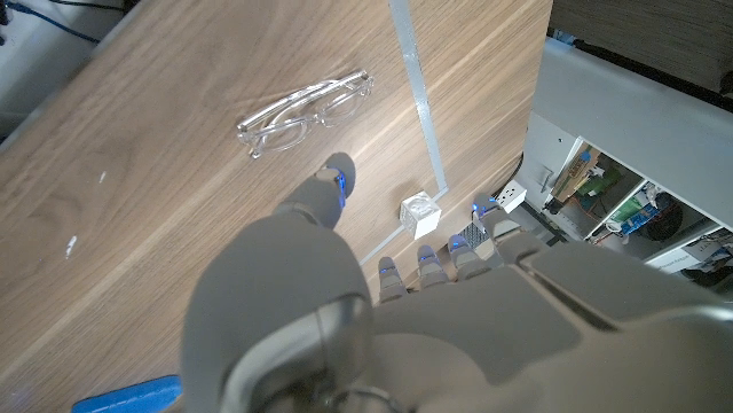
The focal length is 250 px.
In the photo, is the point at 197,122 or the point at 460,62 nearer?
the point at 197,122

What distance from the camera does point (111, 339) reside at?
334 millimetres

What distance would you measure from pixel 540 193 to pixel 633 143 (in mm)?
732

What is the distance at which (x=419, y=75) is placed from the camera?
313mm

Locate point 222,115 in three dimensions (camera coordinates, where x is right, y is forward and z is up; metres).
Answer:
(-0.131, 0.230, 0.086)

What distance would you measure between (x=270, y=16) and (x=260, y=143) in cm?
10.5

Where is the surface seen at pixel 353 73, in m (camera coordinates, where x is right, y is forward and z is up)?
(-0.015, 0.266, 0.140)

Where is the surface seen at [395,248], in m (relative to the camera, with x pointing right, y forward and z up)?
(0.067, 0.605, -0.064)

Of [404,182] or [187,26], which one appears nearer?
[187,26]

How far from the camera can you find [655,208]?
4.672ft

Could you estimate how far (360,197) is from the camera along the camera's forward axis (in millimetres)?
412

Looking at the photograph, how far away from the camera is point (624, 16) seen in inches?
45.83

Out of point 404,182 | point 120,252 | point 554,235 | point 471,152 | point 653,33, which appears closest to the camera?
point 120,252

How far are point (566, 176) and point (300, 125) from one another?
6.495 ft

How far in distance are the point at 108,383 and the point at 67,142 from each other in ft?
1.27

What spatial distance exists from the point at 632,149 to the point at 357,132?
1602mm

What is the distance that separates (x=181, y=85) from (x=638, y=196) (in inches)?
81.31

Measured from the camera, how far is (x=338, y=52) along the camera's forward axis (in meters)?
0.25

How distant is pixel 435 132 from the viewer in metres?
0.40

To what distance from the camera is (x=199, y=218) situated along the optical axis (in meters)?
0.29

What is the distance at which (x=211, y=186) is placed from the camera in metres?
0.27

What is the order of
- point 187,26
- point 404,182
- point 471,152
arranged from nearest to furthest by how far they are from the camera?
point 187,26 → point 404,182 → point 471,152

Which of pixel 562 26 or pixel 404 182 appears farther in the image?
pixel 562 26
